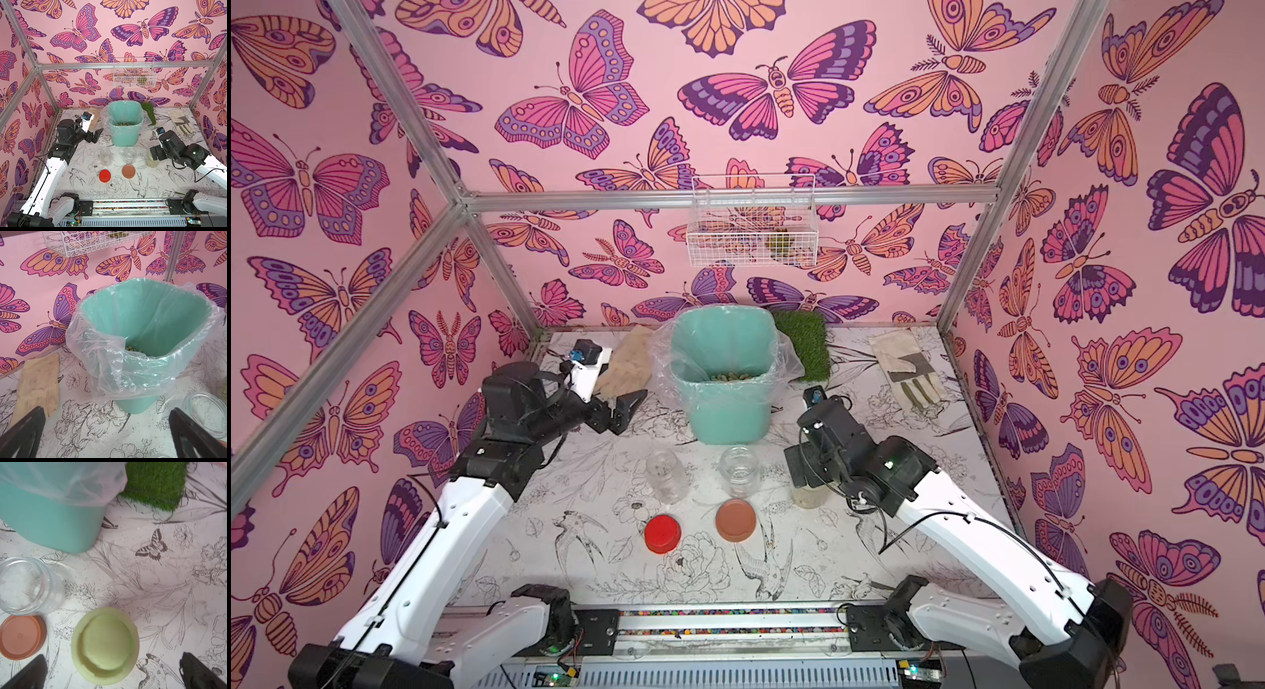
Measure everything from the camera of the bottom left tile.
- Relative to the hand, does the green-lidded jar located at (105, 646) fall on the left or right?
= left
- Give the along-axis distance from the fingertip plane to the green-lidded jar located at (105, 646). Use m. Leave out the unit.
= 0.052
